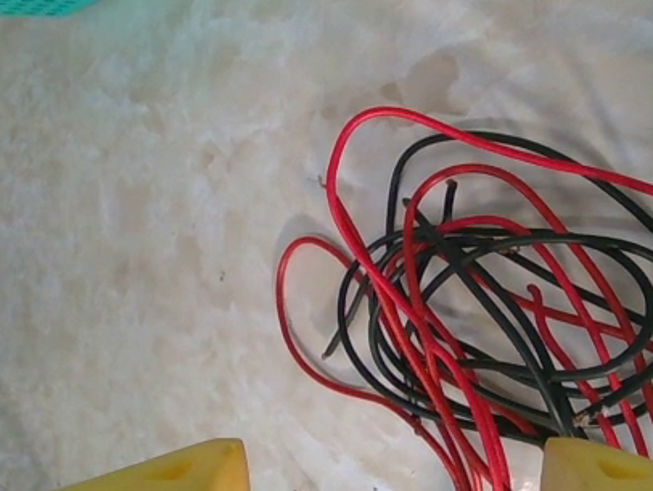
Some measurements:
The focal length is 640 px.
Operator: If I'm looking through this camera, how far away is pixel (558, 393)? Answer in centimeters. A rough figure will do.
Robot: approx. 18 centimeters
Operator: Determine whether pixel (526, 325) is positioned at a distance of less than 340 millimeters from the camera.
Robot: yes
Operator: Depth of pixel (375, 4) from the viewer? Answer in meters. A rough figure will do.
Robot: approx. 0.27 meters
